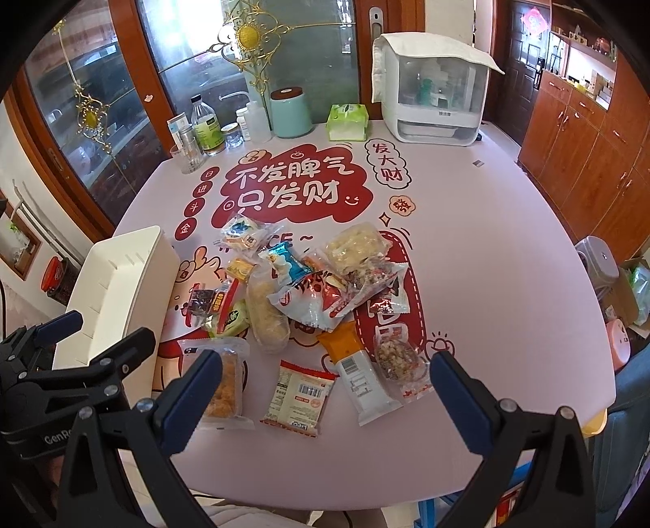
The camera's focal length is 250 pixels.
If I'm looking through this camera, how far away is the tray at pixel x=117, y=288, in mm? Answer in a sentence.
From the viewpoint of this photo, the tray at pixel x=117, y=288 is 386 millimeters away.

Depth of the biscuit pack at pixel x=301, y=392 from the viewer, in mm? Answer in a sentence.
The distance between the lens and the biscuit pack at pixel x=301, y=392 is 262 millimeters.

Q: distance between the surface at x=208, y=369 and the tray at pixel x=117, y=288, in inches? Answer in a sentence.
The distance from the surface at x=208, y=369 to the tray at pixel x=117, y=288 is 19 inches.

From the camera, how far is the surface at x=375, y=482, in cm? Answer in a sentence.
The surface at x=375, y=482 appears at a camera distance of 21 centimeters.

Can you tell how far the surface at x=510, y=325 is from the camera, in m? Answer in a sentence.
The distance between the lens and the surface at x=510, y=325 is 0.28 meters.

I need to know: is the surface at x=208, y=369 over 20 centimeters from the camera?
No.

